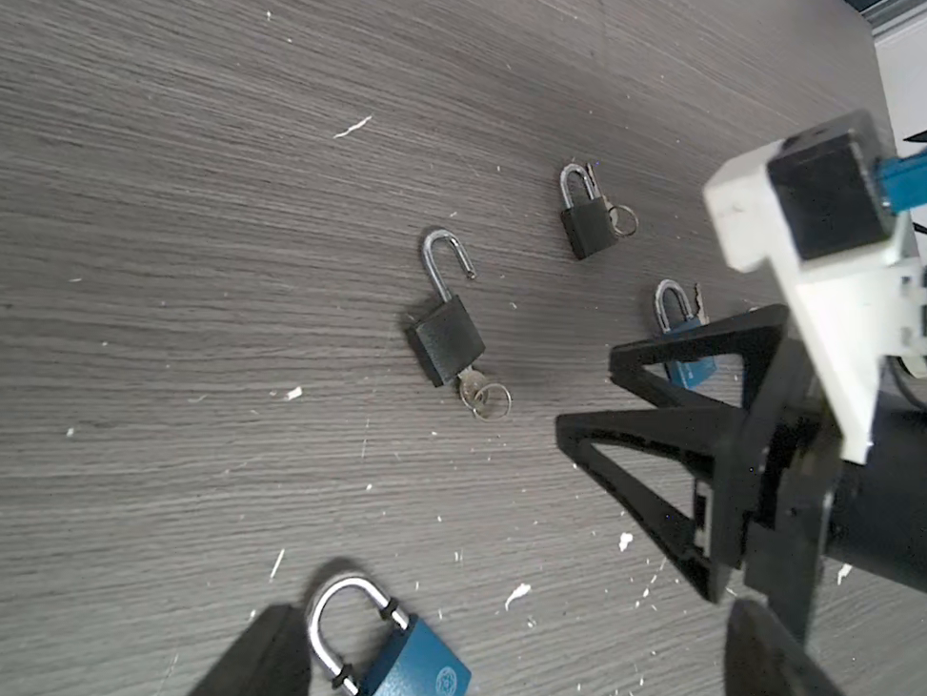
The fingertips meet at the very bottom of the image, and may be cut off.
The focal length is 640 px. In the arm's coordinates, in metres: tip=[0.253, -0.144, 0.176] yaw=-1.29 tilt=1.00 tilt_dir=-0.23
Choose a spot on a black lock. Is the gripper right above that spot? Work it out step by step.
Black lock: at (448, 343)
Spot straight below the gripper: (201, 584)
Gap right in the image ≈ 0.088 m
Gap up in the image ≈ 0.090 m
Image right, in the arm's axes = (cos(yaw), sin(yaw)) = (cos(-1.29), sin(-1.29)) = (0.277, -0.961)
Image up, in the arm's axes = (-sin(yaw), cos(yaw)) = (0.961, 0.277)
Move = gap right × image right + gap up × image up = 0.088 × (0.277, -0.961) + 0.090 × (0.961, 0.277) = (0.111, -0.060) m
Goal = tip + move = (0.253, -0.144) + (0.111, -0.060) = (0.364, -0.204) m
Length of the move = √(0.111² + (-0.060)²) = 0.126 m
Lined up (within 0.02 m)? 0.126 ≥ 0.02, so no
